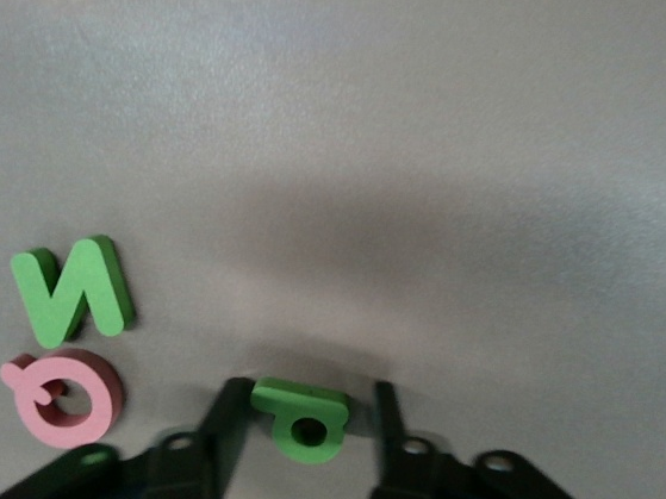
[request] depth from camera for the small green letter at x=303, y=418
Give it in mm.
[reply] approximately 155 mm
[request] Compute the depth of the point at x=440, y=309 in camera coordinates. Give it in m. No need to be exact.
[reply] approximately 0.15 m
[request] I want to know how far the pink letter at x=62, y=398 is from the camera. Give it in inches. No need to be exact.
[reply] approximately 6 in
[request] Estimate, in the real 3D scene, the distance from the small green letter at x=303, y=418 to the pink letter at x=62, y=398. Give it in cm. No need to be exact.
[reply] approximately 8 cm
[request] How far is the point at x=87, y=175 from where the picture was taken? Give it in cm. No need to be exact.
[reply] approximately 14 cm
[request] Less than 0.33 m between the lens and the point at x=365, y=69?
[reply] yes
